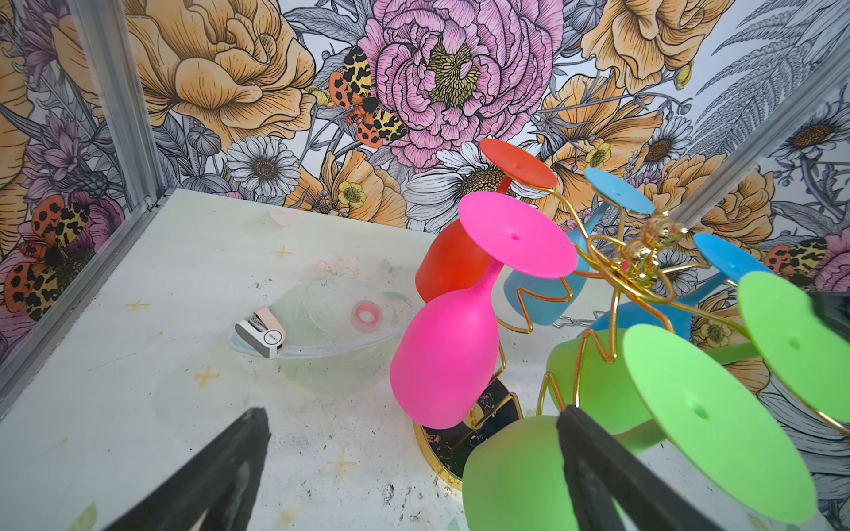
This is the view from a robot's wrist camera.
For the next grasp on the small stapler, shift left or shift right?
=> Left.
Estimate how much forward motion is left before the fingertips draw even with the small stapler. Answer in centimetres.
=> 24.3 centimeters.
